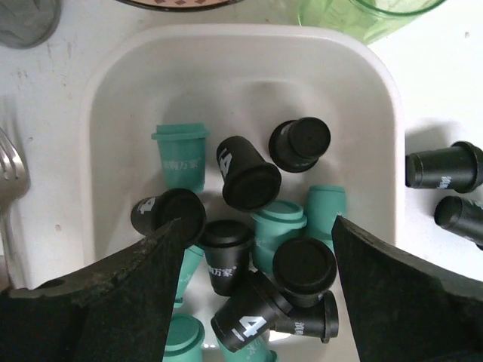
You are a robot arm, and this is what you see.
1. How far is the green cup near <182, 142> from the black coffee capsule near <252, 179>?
Approximately 49 millimeters.
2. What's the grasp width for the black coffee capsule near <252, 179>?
Approximately 31 millimeters.
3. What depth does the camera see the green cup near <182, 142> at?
Approximately 175 millimeters.
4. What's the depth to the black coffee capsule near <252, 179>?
Approximately 160 millimeters.
